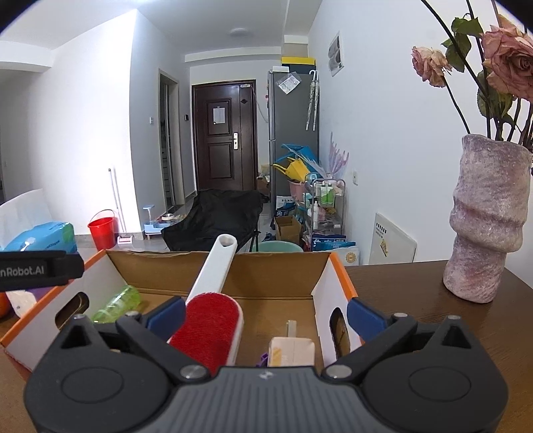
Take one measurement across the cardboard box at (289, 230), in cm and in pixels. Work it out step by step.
Physical span ≈ 21.1 cm
Edge pixels: (275, 230), (300, 230)
Span in pixels = 300 - 275 = 25 px
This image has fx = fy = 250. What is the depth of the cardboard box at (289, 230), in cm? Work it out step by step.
Distance = focal length × physical span / span in pixels = 250 × 21.1 / 25 = 211.0 cm
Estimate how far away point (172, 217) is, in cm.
281.9
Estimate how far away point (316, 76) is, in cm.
228.5
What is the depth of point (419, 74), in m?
0.253
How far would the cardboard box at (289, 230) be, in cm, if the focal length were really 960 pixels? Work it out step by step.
Distance = focal length × physical span / span in pixels = 960 × 21.1 / 25 = 810.2 cm
